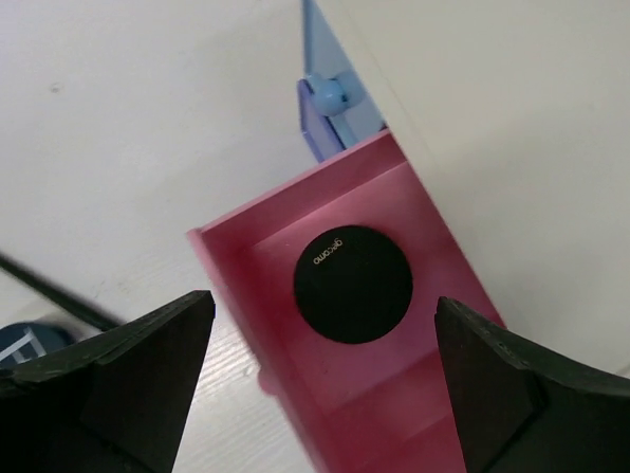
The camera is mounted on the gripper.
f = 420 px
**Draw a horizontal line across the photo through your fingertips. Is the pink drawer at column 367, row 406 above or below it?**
below

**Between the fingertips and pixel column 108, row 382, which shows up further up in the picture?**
the fingertips

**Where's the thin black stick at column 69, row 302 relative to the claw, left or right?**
left

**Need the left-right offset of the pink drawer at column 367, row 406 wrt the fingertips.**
2.3 centimeters right

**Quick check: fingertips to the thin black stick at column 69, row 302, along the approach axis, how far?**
about 8.5 centimeters

